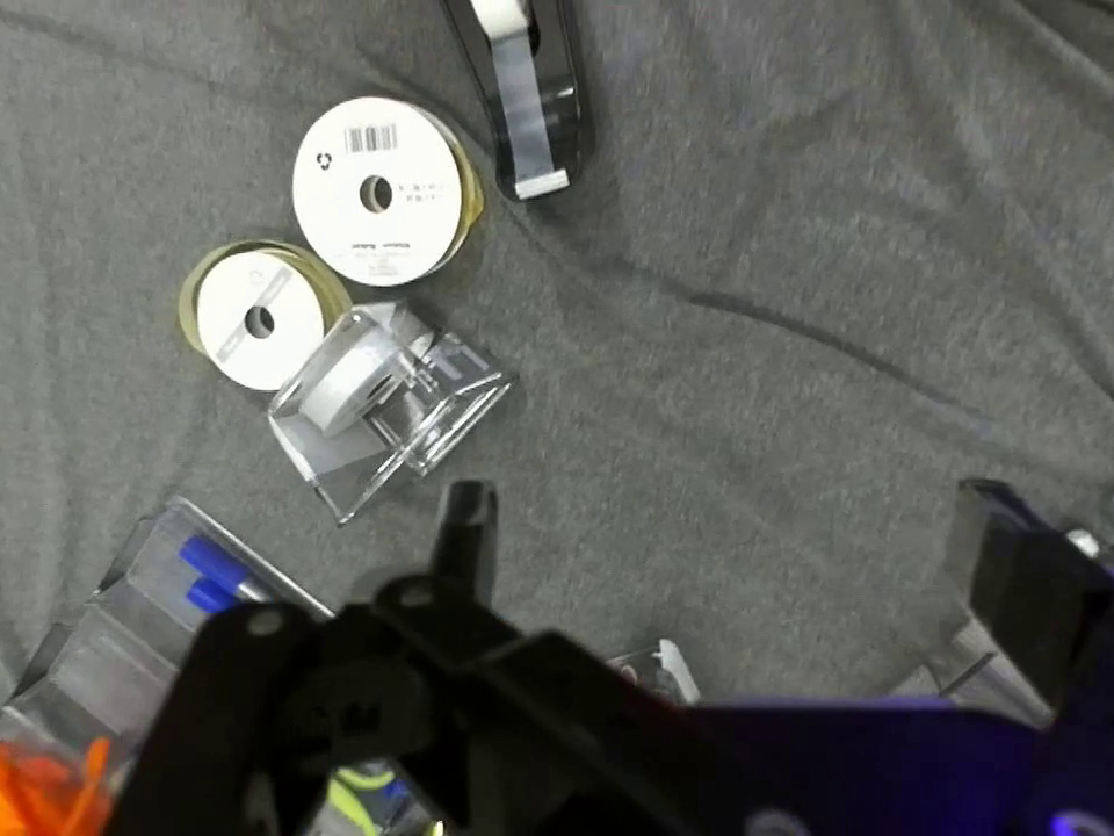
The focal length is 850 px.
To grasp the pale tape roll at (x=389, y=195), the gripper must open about 10.5 cm.
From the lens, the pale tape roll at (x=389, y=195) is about 49.0 cm away.
